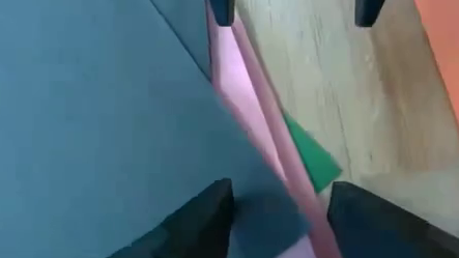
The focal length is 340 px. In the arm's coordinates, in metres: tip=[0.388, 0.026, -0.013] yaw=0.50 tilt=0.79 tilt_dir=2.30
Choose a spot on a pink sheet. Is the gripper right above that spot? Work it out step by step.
Pink sheet: pixel (253, 115)
Where the gripper would land: (281, 196)
Gap right in the picture ≈ -0.007 m
Gap up in the picture ≈ 0.027 m
Picture right, in the arm's axes = (cos(yaw), sin(yaw)) = (cos(0.50), sin(0.50)) = (0.878, 0.479)
Picture up, in the arm's axes = (-sin(yaw), cos(yaw)) = (-0.479, 0.878)
Move = gap right · picture right + gap up · picture up = -0.007 · (0.878, 0.479) + 0.027 · (-0.479, 0.878) = (-0.019, 0.020) m
Target = tip + move = (0.388, 0.026) + (-0.019, 0.020) = (0.369, 0.046) m
Distance to move = √((-0.019)² + 0.020²) = 0.028 m
Lined up (within 0.02 m)? 0.028 ≥ 0.02, so no
